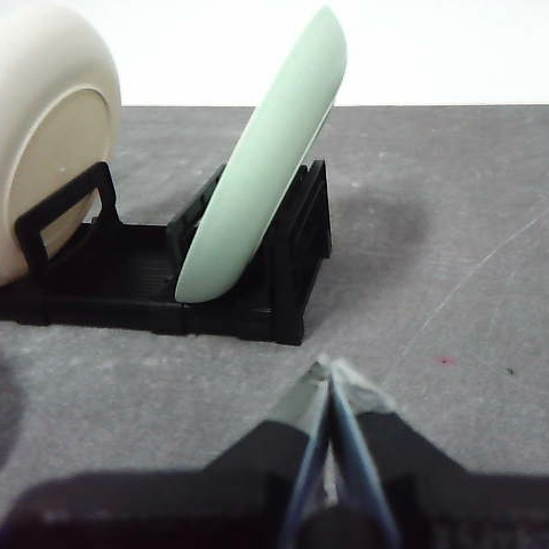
Question: How much does the sage-green plate located at [283, 126] measure along its longest side?
Answer: 174 mm

